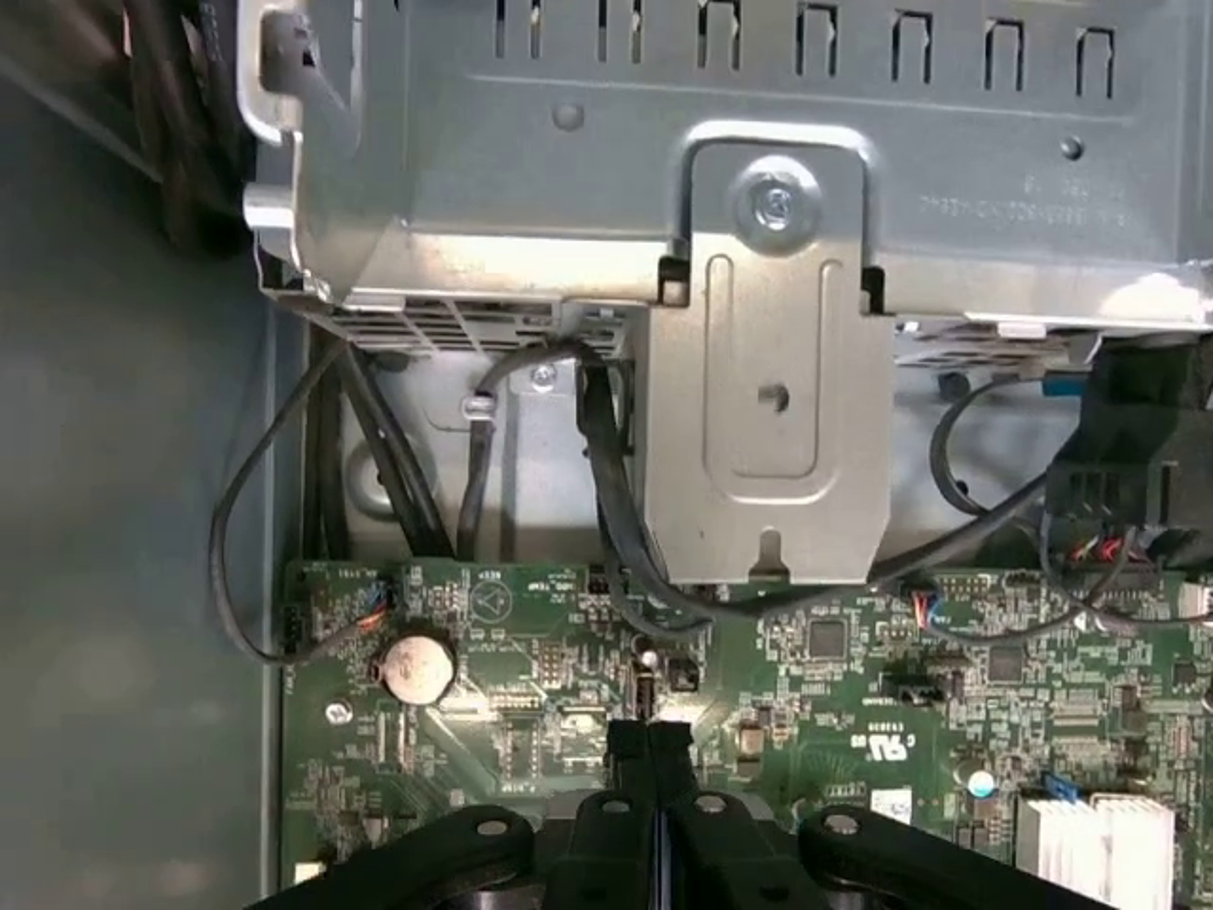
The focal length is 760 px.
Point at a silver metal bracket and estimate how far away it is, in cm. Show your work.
Position in the image: (764, 446)
Edge pixels: (765, 145), (765, 573)
Size in pixels = 573 − 145 = 428 px
Actual size ≈ 8.2 cm
Depth = focal length × actual size / size in pixels = 760 × 8.2 / 428 = 14.6 cm
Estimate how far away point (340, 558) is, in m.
0.231
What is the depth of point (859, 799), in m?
0.232
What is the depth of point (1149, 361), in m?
0.169
